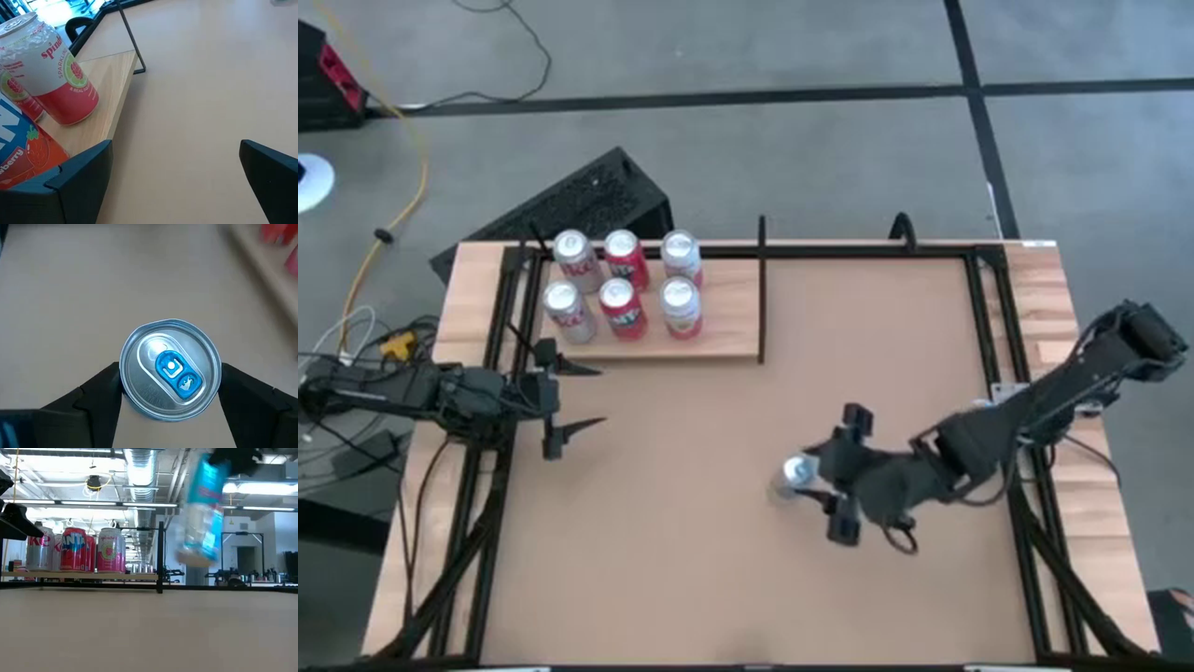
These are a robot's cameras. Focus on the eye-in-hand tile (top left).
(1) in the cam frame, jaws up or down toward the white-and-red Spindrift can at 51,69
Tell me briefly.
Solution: Up.
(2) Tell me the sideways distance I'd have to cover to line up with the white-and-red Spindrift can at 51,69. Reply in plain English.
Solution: 12.1 cm to the left to line up with the white-and-red Spindrift can at 51,69.
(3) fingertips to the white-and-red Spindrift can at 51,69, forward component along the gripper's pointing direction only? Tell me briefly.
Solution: Close to 11.3 cm.
